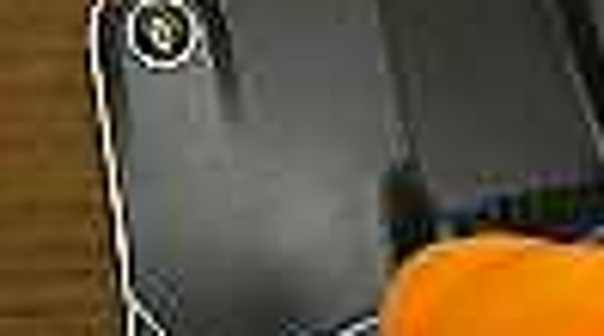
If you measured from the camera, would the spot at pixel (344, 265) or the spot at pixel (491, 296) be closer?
The spot at pixel (491, 296).
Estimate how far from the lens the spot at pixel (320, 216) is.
Around 0.417 m.
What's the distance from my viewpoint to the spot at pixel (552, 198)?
Around 0.458 m.
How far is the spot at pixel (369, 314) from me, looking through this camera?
Around 0.409 m.
